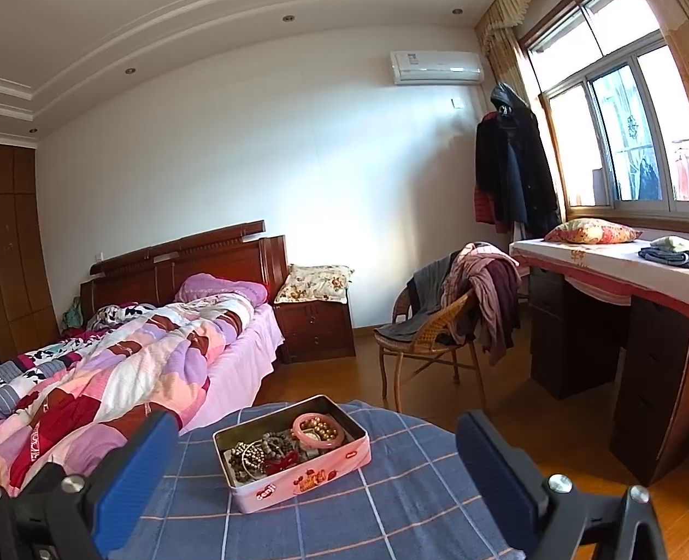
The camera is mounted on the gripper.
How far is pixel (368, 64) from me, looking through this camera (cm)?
The depth is 254.5 centimetres.
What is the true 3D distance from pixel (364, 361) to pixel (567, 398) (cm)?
Close to 140.5 centimetres.
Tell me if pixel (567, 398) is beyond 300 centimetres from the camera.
No
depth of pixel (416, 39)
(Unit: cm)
Pixel (416, 39) sits about 249.9 centimetres away.
